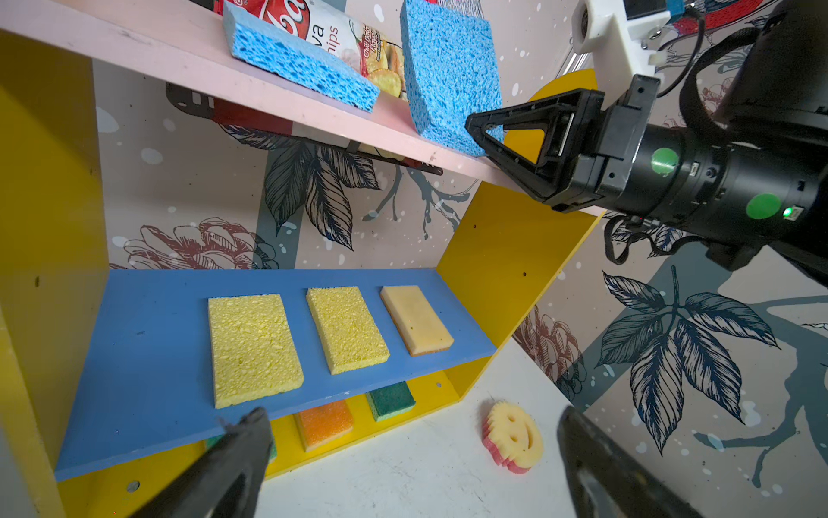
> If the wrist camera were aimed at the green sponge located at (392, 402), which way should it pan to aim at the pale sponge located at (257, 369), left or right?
left
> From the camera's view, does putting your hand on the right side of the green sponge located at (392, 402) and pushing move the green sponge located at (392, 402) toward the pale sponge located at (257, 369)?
yes
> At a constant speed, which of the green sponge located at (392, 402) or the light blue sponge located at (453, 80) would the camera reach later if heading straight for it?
the green sponge
